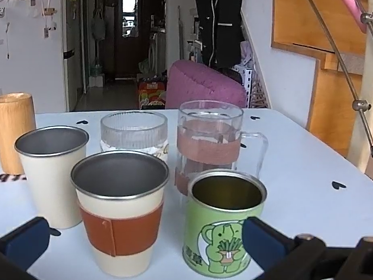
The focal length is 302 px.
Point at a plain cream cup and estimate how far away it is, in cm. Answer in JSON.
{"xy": [55, 174], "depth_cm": 29.9}
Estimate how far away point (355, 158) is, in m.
0.52
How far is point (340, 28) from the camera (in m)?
0.76
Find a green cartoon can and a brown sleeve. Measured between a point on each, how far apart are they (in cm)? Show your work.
Green cartoon can: at (225, 224), depth ≈ 24.4 cm
Brown sleeve: at (125, 235), depth ≈ 23.8 cm
Gap across the image ≈ 8.4 cm
Depth gap = 24.4 - 23.8 = 0.6 cm
Straight-line distance = √(gap across the image² + depth gap²) = √(8.4² + 0.6²) = 8.4 cm
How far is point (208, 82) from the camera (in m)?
1.07
